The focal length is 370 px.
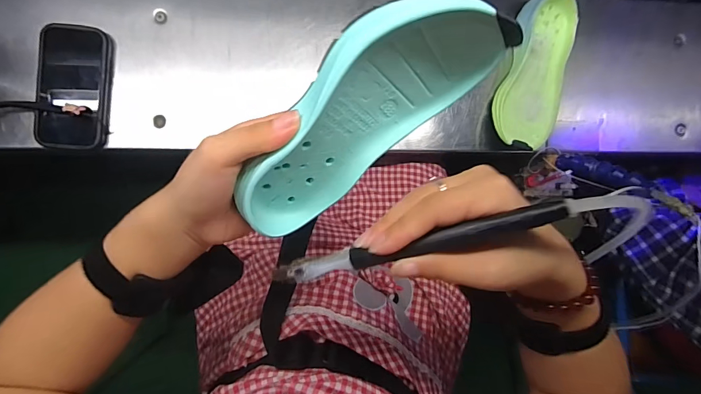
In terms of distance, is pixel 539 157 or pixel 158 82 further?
pixel 539 157

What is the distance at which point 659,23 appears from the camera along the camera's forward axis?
58.8 cm

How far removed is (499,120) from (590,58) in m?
0.178

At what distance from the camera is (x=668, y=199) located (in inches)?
16.38

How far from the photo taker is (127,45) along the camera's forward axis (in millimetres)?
491

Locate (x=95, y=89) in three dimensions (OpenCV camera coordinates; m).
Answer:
(-0.326, -0.138, 0.474)

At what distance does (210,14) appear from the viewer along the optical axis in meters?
0.498

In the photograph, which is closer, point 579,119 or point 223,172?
point 223,172

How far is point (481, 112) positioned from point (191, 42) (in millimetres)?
418

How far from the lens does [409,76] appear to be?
23.2cm

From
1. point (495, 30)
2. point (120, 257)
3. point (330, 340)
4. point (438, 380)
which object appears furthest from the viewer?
point (438, 380)

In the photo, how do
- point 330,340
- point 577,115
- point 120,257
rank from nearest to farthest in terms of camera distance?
point 120,257 < point 330,340 < point 577,115

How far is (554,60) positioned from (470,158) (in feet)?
0.659

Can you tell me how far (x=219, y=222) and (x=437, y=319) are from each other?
1.073 feet

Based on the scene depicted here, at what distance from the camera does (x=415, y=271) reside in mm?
210

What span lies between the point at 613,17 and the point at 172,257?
0.673m

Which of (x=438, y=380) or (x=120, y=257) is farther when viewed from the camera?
(x=438, y=380)

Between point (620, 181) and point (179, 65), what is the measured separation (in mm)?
581

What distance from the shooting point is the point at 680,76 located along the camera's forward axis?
1.958 ft

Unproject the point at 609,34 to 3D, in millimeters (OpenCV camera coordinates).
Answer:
(390, -244, 558)

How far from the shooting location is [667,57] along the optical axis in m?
0.597

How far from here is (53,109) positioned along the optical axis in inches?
18.39

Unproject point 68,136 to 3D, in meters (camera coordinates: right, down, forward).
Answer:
(-0.355, -0.076, 0.467)
